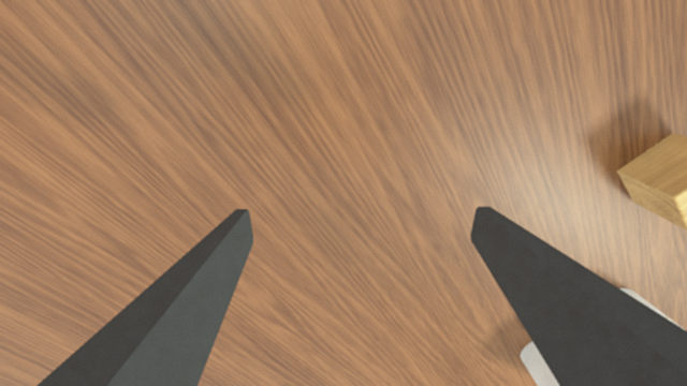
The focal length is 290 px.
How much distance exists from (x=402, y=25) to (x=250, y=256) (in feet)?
0.579

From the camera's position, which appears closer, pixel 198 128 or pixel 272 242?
pixel 198 128

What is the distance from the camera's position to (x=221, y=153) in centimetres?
17.2

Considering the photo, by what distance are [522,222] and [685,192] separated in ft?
0.273

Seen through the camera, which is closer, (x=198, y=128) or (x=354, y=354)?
(x=198, y=128)

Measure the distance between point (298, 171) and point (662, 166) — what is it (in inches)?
8.98

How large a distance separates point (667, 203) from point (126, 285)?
14.53 inches

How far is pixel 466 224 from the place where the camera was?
0.212 metres

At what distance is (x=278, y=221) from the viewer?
198 millimetres

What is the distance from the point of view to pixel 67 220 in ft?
0.607

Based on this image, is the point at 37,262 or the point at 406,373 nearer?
the point at 37,262

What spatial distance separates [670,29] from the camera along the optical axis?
6.21 inches

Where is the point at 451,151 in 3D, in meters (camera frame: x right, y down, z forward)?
(0.068, -0.026, 0.183)

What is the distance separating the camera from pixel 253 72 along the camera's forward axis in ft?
0.498

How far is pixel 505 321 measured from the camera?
272 mm

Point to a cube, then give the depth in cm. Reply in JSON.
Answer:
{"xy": [660, 179], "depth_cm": 17.7}

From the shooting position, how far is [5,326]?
0.739 feet

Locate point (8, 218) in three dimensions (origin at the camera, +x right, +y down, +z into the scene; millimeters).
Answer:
(-211, 16, 181)
